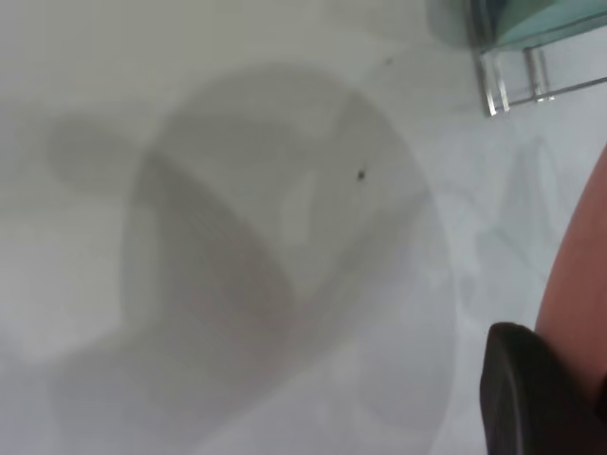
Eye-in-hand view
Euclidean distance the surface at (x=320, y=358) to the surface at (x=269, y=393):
31 mm
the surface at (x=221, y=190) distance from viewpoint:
210 mm
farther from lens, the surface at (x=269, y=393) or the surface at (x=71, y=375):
the surface at (x=269, y=393)
